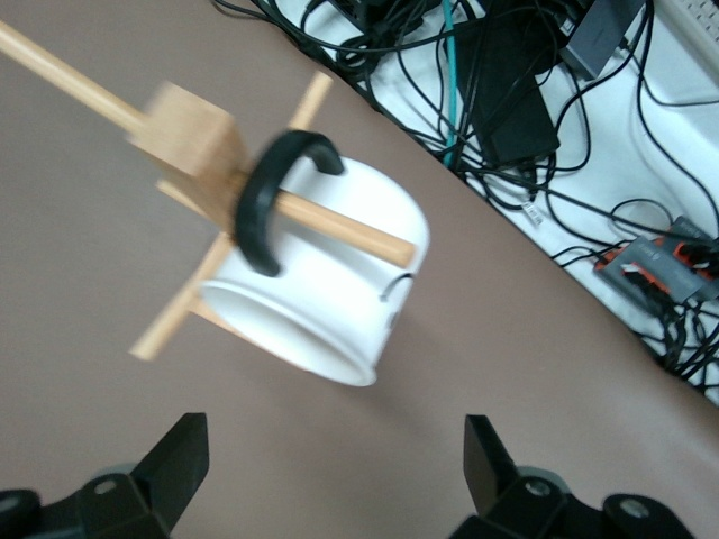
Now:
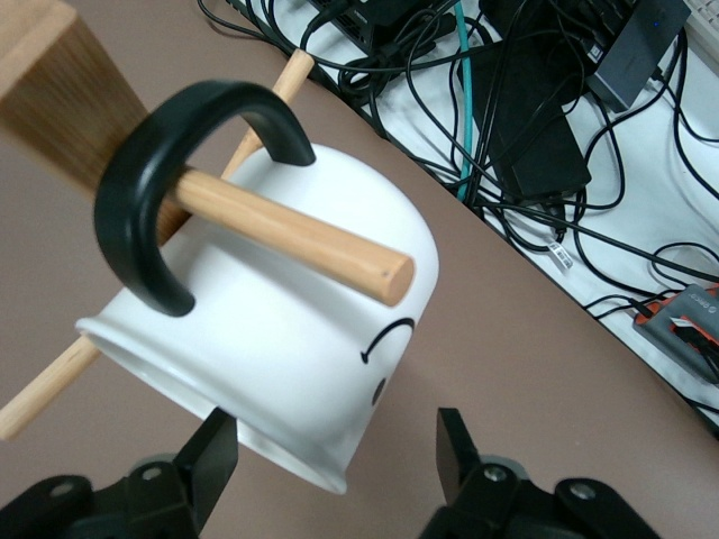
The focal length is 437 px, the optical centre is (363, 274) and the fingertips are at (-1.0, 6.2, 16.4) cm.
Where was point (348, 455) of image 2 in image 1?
[375, 357]
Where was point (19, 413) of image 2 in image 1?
[158, 344]
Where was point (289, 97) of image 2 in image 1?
[317, 113]
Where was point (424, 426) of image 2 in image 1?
[420, 361]
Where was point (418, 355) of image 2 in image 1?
[416, 302]
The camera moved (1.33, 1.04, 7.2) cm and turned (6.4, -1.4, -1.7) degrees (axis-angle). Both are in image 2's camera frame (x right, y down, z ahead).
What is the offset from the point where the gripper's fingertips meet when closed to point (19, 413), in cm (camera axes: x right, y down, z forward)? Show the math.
In image 1: (158, 344)
Lens distortion: small
Without the rotation = (158, 344) rotated by (-6.4, 1.4, 1.7) degrees = (163, 388)
Parallax in x = 163 - 19 = 144 px
Pixels from centre = 163 - 363 = -200 px
Depth = (focal length * move right - pixels from centre * move ahead) / parallax = (437 * 1.33 - (-200) * 7.2) / 144 = (581.21 - (-1440)) / 144 = 2021.21 / 144 = 14.0 cm
Right of the camera = (x - centre x) * depth / focal length = (19 - 363) * 14.0 / 437 = -11.0 cm
Down from the camera = (y - centre y) * depth / focal length = (413 - 274) * 14.0 / 437 = 4.5 cm
Offset = (right, down, depth) - fingertips = (-11.0, 4.5, 14.0) - (-1.0, 6.2, 16.4) = (-10.0, -1.7, -2.4) cm
Between the fingers? no
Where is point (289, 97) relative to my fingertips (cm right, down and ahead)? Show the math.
In image 1: (317, 113)
Lens distortion: small
Without the rotation = (317, 113) rotated by (-6.4, 1.4, 1.7) degrees = (333, 166)
Parallax in y = 166 - 97 = 69 px
Pixels from centre = 166 - 274 = -108 px
Depth = (focal length * move down - pixels from centre * move ahead) / parallax = (437 * 1.04 - (-108) * 7.2) / 69 = (454.48 - (-777.6)) / 69 = 1232.08 / 69 = 17.9 cm
Right of the camera = (x - centre x) * depth / focal length = (289 - 363) * 17.9 / 437 = -3.0 cm
Down from the camera = (y - centre y) * depth / focal length = (97 - 274) * 17.9 / 437 = -7.3 cm
Offset = (right, down, depth) - fingertips = (-3.0, -7.3, 17.9) - (-1.0, 6.2, 16.4) = (-2.0, -13.5, 1.5) cm
Between the fingers? no
